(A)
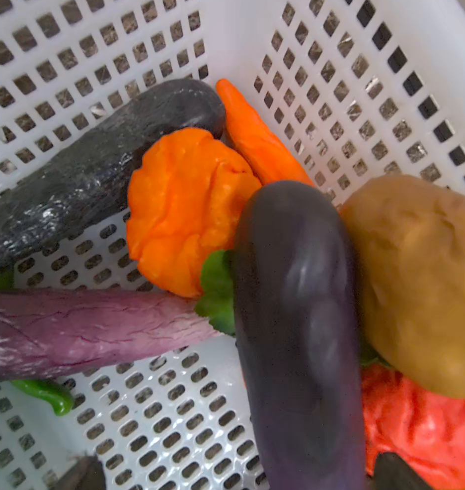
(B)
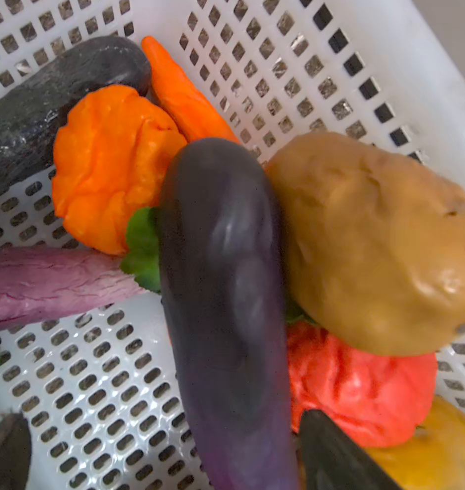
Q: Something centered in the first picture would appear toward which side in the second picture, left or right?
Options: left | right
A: left
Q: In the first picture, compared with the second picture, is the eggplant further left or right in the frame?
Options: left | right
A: right
